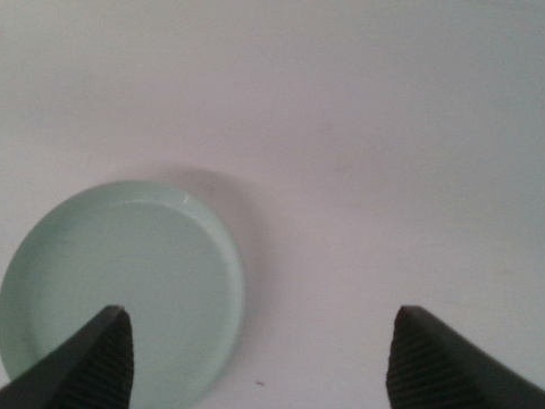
What is the separation between the fingertips and the green bowl at pixel [122, 297]? Measure in cm. Round it. Leave out the unit.
Answer: 31
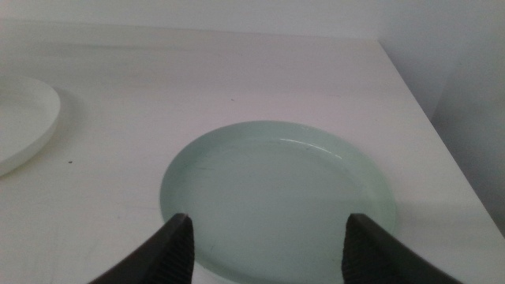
What is the separation between the fingertips and the mint bowl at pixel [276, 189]? Measure in cm. Round it. Leave out the unit.
Answer: 20
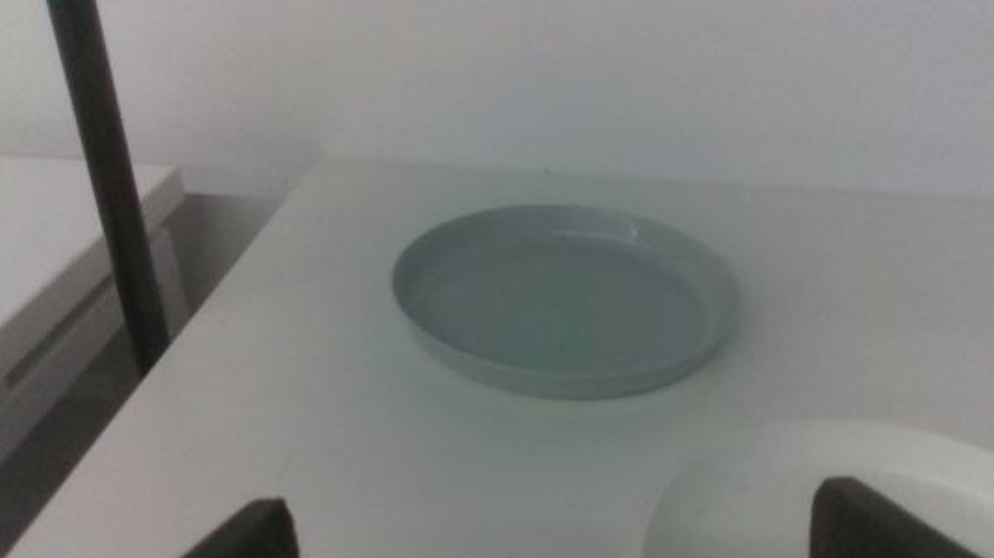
What is the separation between the fingertips and the dark pole at pixel [110, 177]? Measure in cm. Round it. Leave out the unit.
Answer: 36
